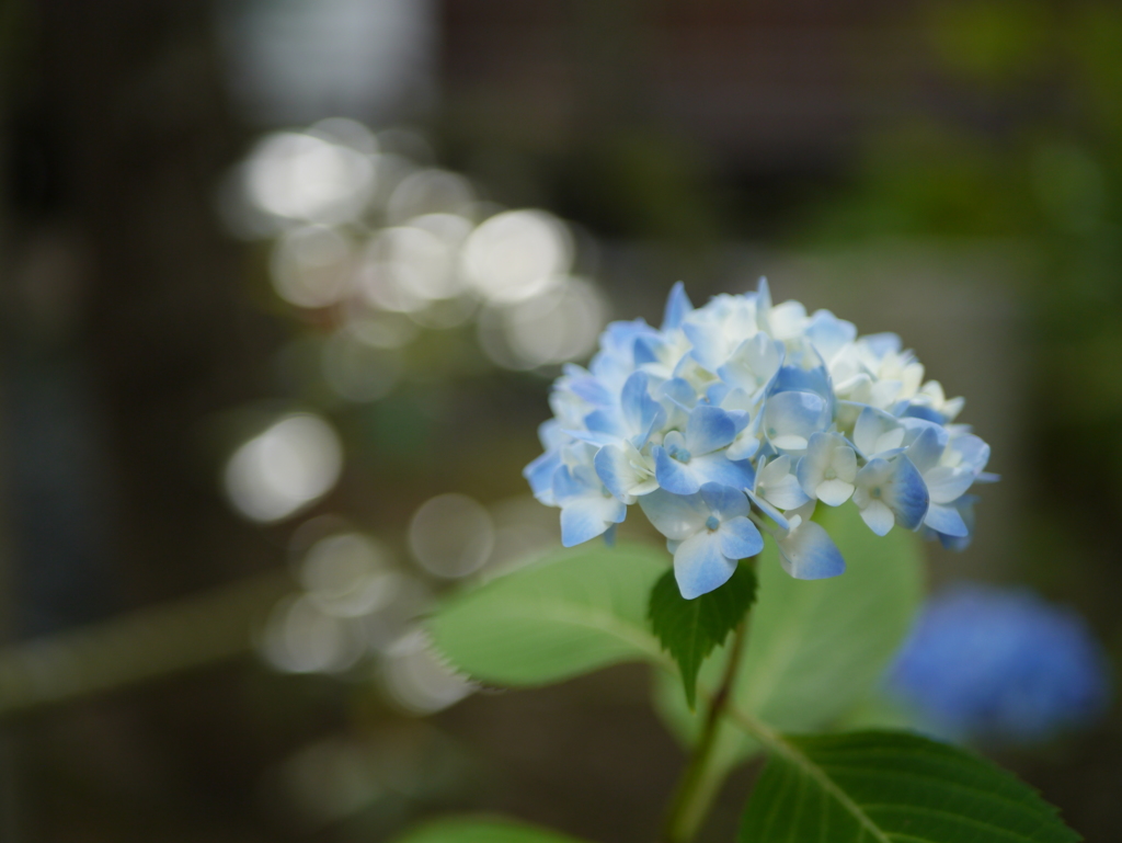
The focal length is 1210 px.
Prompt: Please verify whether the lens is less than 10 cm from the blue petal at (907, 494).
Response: no

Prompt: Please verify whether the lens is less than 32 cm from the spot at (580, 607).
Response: no

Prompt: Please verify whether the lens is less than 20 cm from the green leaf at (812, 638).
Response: no

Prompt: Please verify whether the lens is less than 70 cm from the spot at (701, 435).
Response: yes

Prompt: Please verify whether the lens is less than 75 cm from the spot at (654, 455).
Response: yes

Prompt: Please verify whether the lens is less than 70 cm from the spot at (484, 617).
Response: yes

